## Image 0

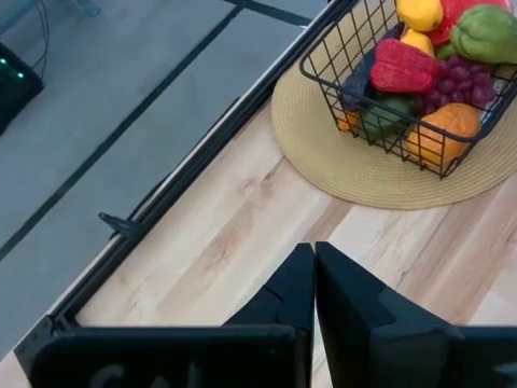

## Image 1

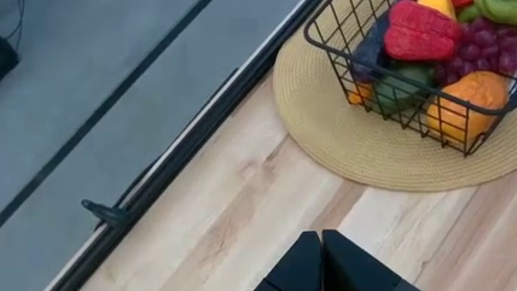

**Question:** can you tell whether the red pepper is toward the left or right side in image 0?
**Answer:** Right.

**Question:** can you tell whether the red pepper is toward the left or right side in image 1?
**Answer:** Right.

